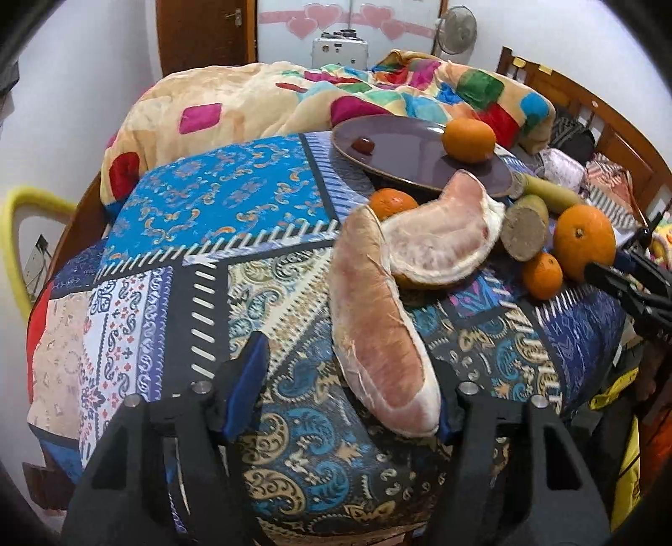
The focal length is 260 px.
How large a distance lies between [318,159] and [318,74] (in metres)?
0.812

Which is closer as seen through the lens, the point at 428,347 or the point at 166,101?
the point at 428,347

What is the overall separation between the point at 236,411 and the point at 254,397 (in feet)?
0.057

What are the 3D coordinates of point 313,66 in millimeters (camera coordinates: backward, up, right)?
(-1288, 1322, -154)

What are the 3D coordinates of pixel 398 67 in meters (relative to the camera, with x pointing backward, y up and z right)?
(-0.853, 0.896, 0.271)

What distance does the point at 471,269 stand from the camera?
5.50 inches

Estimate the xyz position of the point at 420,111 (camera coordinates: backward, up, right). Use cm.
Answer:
(-51.3, 38.4, 20.1)

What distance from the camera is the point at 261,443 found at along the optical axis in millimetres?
89

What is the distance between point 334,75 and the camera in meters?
0.783

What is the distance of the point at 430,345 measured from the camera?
124 mm

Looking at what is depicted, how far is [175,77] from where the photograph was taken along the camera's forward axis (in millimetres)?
441

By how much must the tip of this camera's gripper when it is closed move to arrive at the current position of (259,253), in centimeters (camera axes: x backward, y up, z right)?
(-3.0, 4.6, -4.9)

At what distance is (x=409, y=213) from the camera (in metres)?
0.143

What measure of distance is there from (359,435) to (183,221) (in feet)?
0.629

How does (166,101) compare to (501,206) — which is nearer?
(501,206)

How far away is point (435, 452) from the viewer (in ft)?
0.282

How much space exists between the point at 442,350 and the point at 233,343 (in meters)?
0.108

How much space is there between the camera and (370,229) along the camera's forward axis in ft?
0.346

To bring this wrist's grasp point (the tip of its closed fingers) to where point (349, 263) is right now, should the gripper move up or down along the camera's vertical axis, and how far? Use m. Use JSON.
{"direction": "up", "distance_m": 0.038}

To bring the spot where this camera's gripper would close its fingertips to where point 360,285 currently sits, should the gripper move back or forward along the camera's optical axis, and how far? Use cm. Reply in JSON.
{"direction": "back", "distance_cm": 3.3}

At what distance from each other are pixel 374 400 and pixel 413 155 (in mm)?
247

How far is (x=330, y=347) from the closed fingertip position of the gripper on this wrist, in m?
0.009

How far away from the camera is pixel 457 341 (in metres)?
0.125

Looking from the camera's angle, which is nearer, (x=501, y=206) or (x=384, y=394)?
(x=384, y=394)

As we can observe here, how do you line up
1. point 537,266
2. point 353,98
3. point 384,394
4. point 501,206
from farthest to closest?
point 353,98, point 501,206, point 537,266, point 384,394

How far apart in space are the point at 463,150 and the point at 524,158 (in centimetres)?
62.3

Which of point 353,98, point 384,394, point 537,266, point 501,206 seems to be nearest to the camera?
point 384,394
